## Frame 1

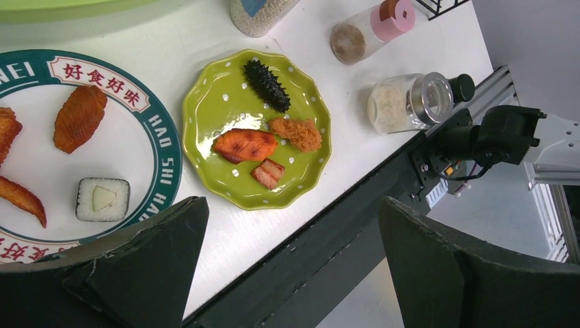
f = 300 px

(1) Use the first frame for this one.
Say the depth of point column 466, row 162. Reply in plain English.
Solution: The depth is 589 mm.
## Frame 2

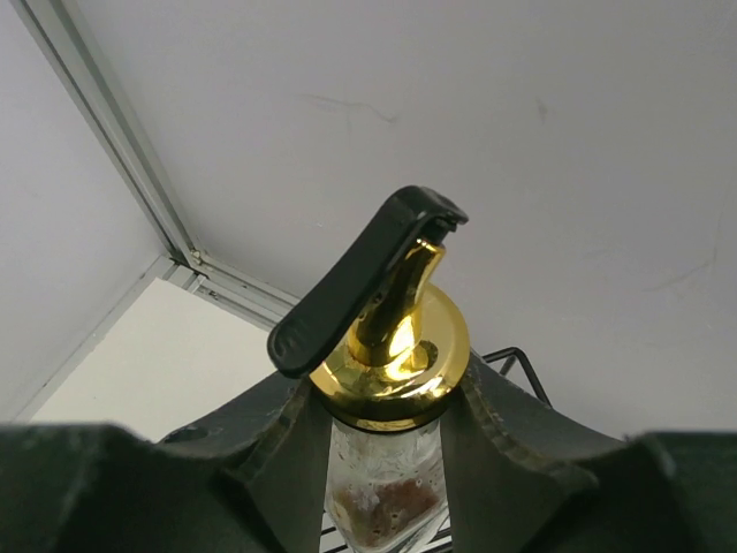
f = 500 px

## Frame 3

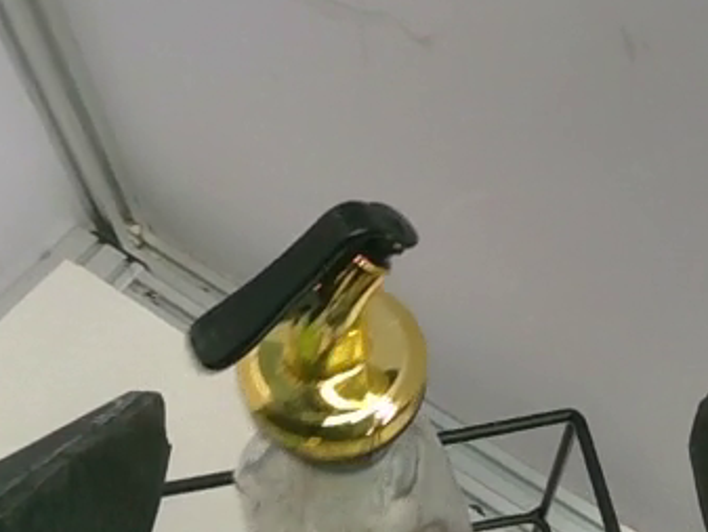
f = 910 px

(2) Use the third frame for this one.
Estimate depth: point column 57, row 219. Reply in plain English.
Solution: Close to 707 mm.
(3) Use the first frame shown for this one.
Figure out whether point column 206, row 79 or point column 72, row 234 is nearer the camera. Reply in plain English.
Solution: I'd say point column 72, row 234.
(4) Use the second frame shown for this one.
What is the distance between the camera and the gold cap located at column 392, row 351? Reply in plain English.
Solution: I'd estimate 97 mm.
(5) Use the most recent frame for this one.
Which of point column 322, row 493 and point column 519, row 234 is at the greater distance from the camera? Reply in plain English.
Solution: It would be point column 519, row 234.
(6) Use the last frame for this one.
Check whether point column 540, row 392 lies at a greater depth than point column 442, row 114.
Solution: Yes.
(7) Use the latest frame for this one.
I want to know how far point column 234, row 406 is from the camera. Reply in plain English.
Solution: Maybe 616 mm.
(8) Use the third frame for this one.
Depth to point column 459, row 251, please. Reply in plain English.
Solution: 474 mm or so.
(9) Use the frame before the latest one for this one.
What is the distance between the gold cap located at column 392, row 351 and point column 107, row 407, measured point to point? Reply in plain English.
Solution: Approximately 518 mm.
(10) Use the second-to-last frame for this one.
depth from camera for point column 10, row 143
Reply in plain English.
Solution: Depth: 419 mm.
